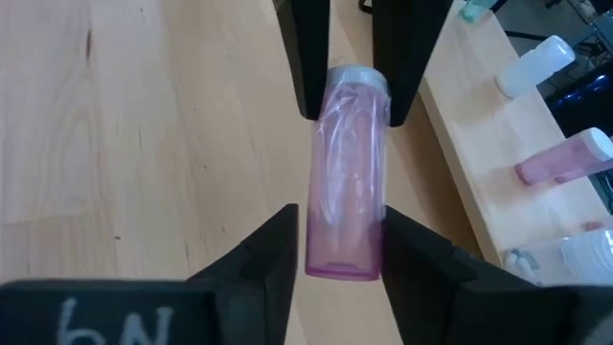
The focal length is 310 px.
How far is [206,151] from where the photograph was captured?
219 mm

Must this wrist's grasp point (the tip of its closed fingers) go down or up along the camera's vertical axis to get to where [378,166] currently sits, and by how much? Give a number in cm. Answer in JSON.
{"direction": "up", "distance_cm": 2.0}

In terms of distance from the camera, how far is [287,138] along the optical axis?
0.25 m

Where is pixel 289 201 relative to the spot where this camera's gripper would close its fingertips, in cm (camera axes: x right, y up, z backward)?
(-2.3, -0.4, -11.9)

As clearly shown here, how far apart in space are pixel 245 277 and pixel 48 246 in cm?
15.8

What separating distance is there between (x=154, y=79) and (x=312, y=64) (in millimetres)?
180

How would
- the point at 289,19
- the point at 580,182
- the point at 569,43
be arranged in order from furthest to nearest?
the point at 569,43 > the point at 580,182 > the point at 289,19

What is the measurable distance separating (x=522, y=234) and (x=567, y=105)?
9.312 ft

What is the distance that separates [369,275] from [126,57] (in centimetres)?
23.2

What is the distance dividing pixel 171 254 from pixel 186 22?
19.4 centimetres

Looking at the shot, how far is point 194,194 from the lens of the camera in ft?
0.67

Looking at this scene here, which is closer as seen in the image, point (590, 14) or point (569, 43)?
point (569, 43)

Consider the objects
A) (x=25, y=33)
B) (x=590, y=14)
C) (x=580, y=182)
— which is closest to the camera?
(x=25, y=33)

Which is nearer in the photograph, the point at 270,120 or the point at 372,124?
the point at 372,124

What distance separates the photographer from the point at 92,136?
19.2 centimetres

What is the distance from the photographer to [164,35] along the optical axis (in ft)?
0.81

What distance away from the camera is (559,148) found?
9.99 inches

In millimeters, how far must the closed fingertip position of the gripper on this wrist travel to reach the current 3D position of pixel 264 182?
125

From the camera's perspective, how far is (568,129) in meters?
2.37

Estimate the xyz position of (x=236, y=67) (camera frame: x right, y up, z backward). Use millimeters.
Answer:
(-60, 88, -263)

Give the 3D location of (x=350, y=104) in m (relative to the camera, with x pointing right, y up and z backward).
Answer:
(0.013, 0.020, -0.093)

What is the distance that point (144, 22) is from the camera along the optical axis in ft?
0.80

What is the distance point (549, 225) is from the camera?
269 mm

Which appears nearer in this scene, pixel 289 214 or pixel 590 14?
pixel 289 214

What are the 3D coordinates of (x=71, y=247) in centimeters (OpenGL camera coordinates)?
(-12.5, -4.1, -16.3)

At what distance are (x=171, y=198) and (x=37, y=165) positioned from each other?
7.3cm

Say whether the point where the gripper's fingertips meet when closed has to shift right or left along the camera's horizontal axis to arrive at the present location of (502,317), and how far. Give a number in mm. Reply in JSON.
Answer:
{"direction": "right", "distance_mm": 20}
